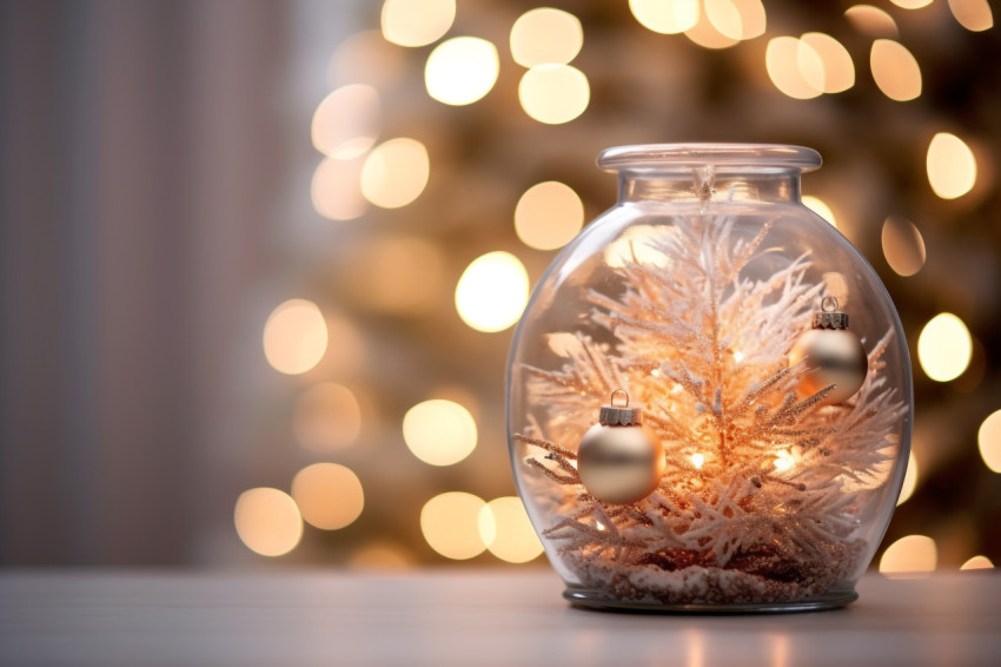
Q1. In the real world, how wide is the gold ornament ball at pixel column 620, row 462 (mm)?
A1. 35

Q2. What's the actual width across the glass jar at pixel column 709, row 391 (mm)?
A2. 175

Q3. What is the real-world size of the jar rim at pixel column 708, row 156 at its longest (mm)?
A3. 97

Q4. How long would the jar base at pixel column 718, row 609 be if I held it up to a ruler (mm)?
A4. 128

